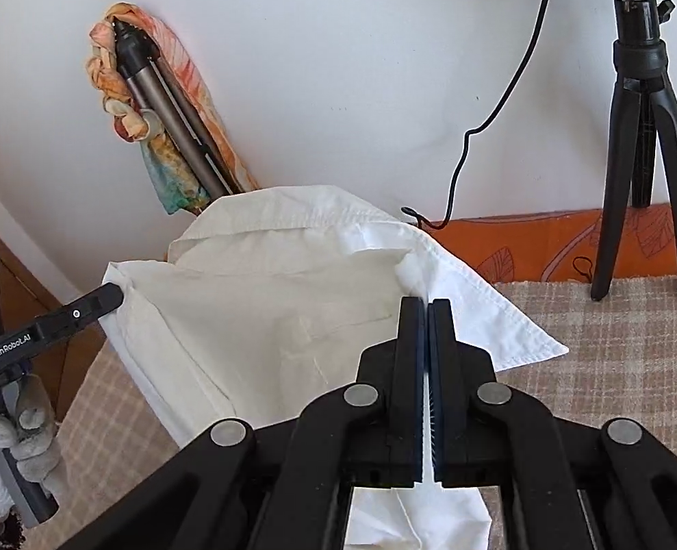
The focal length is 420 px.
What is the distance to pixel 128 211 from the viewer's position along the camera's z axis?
696 mm

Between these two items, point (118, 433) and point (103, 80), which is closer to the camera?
point (103, 80)

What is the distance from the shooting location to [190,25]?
12.86 inches

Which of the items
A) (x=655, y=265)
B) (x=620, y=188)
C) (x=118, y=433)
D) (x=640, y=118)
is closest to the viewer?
(x=640, y=118)

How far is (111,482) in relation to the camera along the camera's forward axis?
0.380 meters

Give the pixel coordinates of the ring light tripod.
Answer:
[645,155]

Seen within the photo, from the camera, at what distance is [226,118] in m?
0.401

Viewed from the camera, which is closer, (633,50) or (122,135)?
(633,50)

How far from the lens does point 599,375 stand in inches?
9.04

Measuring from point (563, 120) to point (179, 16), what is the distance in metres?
0.350

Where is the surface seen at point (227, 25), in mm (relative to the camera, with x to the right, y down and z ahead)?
(-106, -208, 312)

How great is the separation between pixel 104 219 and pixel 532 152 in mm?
818

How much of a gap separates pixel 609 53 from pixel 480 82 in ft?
0.317

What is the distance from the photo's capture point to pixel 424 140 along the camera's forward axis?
330 mm

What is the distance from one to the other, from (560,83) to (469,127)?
8.1cm

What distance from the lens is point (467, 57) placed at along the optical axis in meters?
0.256

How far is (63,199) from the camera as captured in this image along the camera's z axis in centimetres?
84.2

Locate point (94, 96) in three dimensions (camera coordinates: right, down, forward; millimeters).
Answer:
(-349, -221, 475)
